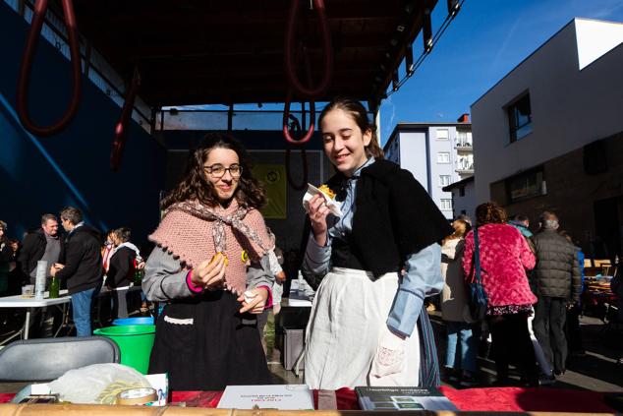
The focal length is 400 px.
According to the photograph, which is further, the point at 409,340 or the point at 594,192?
the point at 594,192

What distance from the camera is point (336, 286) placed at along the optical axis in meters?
1.46

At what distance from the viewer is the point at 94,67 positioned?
29.9 feet

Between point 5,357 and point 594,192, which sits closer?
point 5,357

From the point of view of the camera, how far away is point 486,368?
15.8 ft

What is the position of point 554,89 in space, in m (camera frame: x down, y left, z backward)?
(-3.95, -8.08, -13.16)

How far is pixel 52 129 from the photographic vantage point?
256 cm

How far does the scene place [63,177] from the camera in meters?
7.48

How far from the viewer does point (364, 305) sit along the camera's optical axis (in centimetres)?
138

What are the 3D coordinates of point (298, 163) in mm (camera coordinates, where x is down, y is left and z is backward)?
(-1385, 416, -12406)

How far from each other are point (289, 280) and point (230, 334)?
31.8ft

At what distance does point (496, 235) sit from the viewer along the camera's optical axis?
12.8ft

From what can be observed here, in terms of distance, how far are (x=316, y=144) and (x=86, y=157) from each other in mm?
6439

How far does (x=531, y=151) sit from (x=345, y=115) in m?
15.3

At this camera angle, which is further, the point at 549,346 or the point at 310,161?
the point at 310,161

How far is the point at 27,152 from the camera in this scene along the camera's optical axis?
6523 mm

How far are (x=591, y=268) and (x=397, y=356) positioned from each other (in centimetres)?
942

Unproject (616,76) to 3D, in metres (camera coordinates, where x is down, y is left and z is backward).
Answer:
(-3.54, -8.19, -10.63)

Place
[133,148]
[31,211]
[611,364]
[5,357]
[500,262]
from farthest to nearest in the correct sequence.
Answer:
1. [133,148]
2. [31,211]
3. [611,364]
4. [500,262]
5. [5,357]

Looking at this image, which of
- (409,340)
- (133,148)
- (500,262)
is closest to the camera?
(409,340)

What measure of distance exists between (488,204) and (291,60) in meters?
2.51

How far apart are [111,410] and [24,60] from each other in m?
2.36

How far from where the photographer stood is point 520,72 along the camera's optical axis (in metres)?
15.0
